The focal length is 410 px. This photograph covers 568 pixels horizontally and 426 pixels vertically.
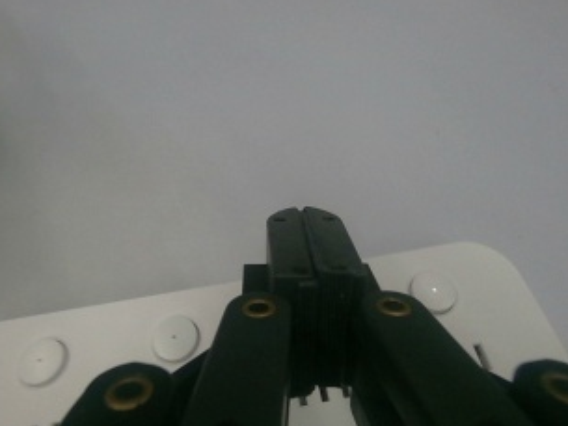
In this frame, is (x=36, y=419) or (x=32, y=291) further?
(x=32, y=291)

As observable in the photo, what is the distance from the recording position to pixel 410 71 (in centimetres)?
24.9

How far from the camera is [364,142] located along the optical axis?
216mm

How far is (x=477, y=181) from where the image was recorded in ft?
0.66

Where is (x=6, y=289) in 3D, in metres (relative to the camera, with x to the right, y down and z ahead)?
(-0.122, 0.034, 0.169)

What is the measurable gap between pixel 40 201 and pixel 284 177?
12.3cm

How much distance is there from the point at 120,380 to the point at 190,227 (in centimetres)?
13.4

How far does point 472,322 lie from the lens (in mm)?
128

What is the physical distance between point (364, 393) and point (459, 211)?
14.3 cm

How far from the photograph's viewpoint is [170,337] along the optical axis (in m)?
0.12

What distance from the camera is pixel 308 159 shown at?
0.21 metres

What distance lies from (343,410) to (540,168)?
0.16 m

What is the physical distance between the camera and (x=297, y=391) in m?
0.08

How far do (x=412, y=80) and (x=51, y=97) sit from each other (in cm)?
21.9

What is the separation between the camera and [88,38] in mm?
274

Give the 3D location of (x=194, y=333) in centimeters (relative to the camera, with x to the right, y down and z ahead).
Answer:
(-2.8, 3.8, 12.5)

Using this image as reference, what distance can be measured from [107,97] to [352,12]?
0.580 feet

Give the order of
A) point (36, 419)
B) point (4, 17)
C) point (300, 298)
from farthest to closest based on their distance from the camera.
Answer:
1. point (4, 17)
2. point (36, 419)
3. point (300, 298)

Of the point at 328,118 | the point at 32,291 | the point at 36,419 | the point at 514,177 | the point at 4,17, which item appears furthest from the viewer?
the point at 4,17

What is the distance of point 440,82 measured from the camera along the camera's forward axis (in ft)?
0.80

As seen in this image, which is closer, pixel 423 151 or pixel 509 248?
pixel 509 248

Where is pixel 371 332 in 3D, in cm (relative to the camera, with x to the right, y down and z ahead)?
(1.4, 1.9, 6.4)

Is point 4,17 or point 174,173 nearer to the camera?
point 174,173
